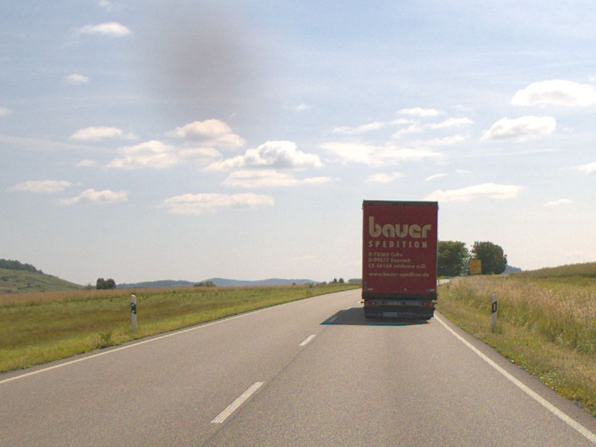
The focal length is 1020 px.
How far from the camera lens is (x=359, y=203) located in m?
34.1

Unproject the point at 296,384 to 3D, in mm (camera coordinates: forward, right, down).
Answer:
(14331, -21, 2156)

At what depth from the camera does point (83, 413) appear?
38.4 ft

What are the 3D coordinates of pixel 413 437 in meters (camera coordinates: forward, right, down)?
(9.67, 1.11, 1.95)

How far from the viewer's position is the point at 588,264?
243 feet

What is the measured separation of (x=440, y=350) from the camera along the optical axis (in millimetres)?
21145

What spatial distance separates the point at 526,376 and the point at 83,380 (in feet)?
22.1

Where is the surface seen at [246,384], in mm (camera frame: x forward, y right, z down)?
(14540, -734, 2179)

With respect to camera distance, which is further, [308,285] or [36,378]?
[308,285]

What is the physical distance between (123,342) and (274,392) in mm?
11805

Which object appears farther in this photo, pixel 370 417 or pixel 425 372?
pixel 425 372

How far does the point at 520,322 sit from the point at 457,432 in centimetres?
2249

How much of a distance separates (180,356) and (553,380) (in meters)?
7.73

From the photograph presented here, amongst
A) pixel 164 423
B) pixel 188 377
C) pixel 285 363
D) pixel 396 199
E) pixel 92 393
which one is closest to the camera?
pixel 164 423

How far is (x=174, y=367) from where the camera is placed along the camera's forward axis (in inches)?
682

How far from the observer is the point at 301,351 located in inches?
808

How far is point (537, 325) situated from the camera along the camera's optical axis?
28.6 metres

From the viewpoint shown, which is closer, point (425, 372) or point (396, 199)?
point (425, 372)

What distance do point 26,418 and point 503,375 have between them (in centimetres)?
766

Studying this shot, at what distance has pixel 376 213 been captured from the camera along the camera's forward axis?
33.8 m

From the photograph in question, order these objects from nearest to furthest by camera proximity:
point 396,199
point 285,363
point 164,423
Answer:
point 164,423 → point 285,363 → point 396,199

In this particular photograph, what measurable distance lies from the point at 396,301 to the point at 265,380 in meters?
26.1

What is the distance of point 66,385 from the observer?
580 inches
